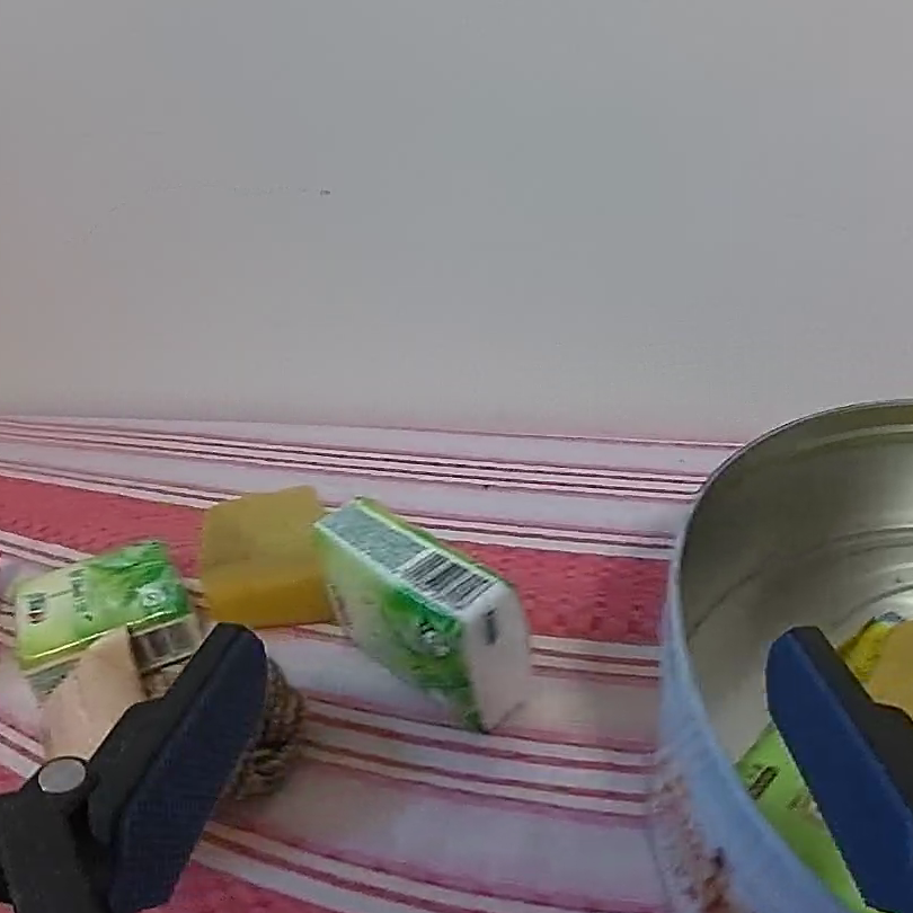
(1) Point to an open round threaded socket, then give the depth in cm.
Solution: No open round threaded socket in view, so I can't say.
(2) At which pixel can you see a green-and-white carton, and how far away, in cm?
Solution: (423, 613), 17.4 cm
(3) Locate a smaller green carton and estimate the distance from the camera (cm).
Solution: (102, 608), 20.1 cm
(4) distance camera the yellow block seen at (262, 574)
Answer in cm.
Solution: 22.8 cm
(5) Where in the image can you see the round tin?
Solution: (733, 816)
